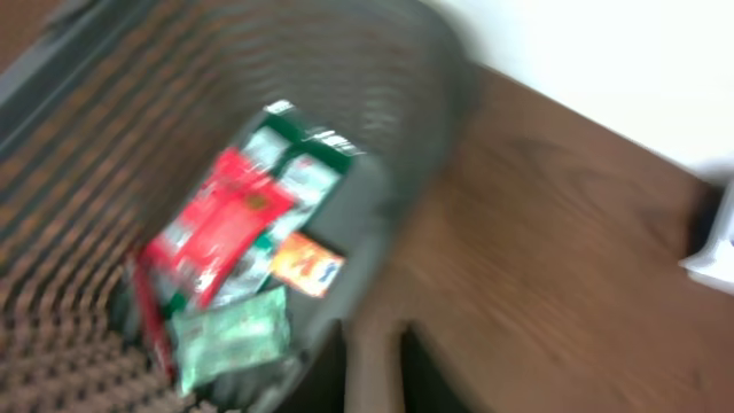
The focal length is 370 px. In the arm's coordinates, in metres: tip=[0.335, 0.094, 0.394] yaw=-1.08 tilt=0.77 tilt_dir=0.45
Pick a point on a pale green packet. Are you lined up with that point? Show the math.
Pale green packet: at (233, 337)
Spot straight below the gripper: (355, 331)
Gap right in the image ≈ -0.137 m
Gap up in the image ≈ -0.008 m
Image right, in the arm's axes = (cos(yaw), sin(yaw)) = (cos(-1.08), sin(-1.08)) = (0.471, -0.882)
Image up, in the arm's axes = (-sin(yaw), cos(yaw)) = (0.882, 0.471)
Move = gap right × image right + gap up × image up = -0.137 × (0.471, -0.882) + (-0.008) × (0.882, 0.471) = (-0.072, 0.117) m
Goal = tip + move = (0.335, 0.094) + (-0.072, 0.117) = (0.263, 0.211) m
Distance to move = √((-0.072)² + 0.117²) = 0.137 m
Lined up (within 0.02 m)? 0.137 ≥ 0.02, so no
